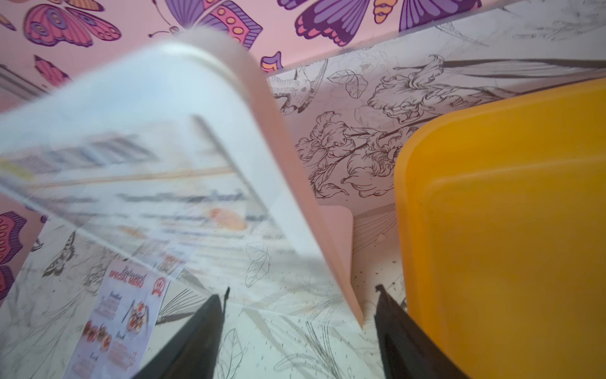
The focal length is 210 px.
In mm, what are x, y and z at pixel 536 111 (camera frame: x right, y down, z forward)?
(163, -47, 145)

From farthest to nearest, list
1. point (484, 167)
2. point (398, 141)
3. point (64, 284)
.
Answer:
point (64, 284), point (398, 141), point (484, 167)

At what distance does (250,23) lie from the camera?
1.117ft

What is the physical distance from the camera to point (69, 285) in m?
0.360

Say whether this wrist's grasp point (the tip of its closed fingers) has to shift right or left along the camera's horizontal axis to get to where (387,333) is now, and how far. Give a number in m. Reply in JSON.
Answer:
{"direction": "right", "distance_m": 0.035}

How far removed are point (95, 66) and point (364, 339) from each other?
25.76 inches

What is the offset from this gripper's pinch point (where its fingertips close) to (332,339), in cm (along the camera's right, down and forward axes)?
(3.2, 7.9, 9.8)

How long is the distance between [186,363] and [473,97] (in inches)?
12.26

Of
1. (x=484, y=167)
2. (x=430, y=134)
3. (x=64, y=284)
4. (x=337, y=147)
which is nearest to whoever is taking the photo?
(x=430, y=134)

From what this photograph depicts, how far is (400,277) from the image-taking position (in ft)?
0.633

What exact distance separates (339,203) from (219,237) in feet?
0.542

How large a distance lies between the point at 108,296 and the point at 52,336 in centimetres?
11.6

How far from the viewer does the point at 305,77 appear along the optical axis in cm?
34.1

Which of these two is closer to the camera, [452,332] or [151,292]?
[452,332]

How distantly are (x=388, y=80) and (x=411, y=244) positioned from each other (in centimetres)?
22.2

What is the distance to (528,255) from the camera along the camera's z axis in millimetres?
163

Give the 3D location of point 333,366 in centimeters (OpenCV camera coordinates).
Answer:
(3.1, 14.7, 18.6)

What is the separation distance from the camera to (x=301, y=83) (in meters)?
0.338

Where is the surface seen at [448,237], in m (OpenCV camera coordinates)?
(0.133, 0.042, 0.186)

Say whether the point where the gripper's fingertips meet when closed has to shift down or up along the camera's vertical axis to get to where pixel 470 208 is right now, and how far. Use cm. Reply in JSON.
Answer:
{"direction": "up", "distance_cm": 3.2}

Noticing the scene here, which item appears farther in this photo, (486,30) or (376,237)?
(486,30)

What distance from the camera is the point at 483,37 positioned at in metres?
0.252

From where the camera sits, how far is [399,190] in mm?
151

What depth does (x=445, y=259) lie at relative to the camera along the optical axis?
181 mm

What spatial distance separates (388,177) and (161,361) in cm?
22.5

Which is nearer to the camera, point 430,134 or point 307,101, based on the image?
point 430,134

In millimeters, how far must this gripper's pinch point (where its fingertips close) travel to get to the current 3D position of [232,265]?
52
